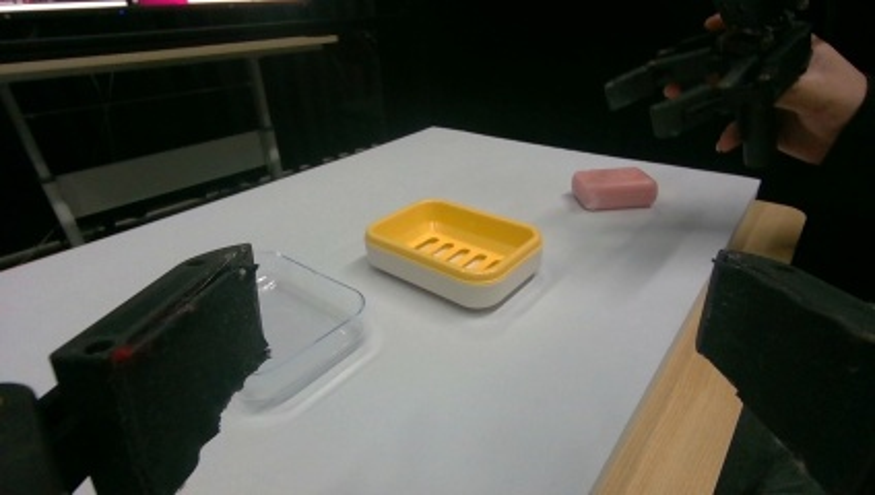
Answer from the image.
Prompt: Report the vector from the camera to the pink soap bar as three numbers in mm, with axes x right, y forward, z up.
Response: (177, 460, 61)

